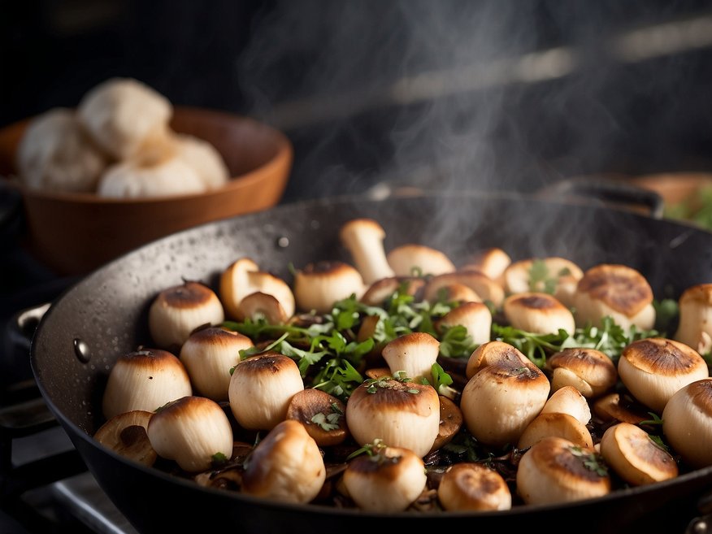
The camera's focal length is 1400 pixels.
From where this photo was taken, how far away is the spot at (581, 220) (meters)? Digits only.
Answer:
0.726
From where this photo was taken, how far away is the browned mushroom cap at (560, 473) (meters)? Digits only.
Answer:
0.501
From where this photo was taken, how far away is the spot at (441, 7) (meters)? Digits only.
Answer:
1.032
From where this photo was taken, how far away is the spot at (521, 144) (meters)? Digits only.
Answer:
1.222
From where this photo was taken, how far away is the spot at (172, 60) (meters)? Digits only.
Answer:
0.987
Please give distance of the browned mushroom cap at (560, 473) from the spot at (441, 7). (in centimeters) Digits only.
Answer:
60.9
